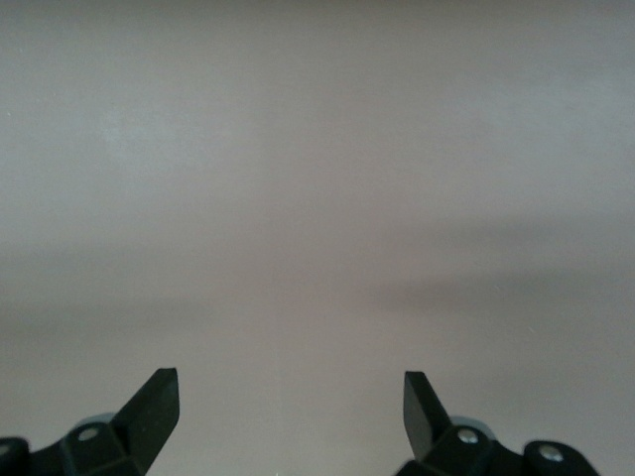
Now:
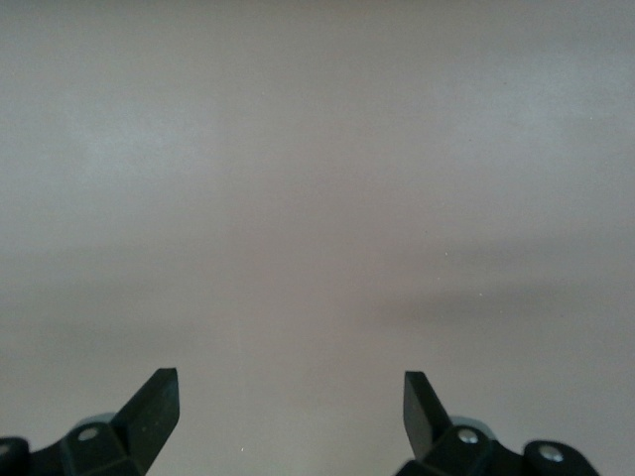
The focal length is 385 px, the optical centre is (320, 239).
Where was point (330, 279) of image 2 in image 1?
[374, 307]
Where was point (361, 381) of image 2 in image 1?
[401, 411]
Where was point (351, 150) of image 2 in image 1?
[401, 175]
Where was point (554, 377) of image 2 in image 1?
[606, 415]
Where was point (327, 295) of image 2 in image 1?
[370, 323]
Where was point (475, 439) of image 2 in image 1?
on the gripper
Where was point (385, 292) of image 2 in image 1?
[430, 322]
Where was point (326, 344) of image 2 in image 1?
[367, 373]
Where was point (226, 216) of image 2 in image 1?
[267, 241]
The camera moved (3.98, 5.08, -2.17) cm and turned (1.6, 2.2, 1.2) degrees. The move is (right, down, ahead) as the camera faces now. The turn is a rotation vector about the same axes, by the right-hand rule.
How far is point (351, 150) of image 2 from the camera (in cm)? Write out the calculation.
In image 1: (401, 175)
Lens distortion: small
Without the rotation = (401, 175) rotated by (-1.6, -2.2, -1.2) degrees = (384, 185)
Shift in y = 185 - 150 = 35 px
Pixels from centre = 185 - 239 = -54 px
Depth = (focal length * move down - pixels from centre * move ahead) / shift = (385 * 5.08 - (-54) * (-2.17)) / 35 = (1955.8 - 117.18) / 35 = 1838.62 / 35 = 52.5 cm
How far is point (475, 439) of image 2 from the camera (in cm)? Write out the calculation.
In image 1: it moves with the camera, so can't triangulate
Depth ~ 10.2 cm
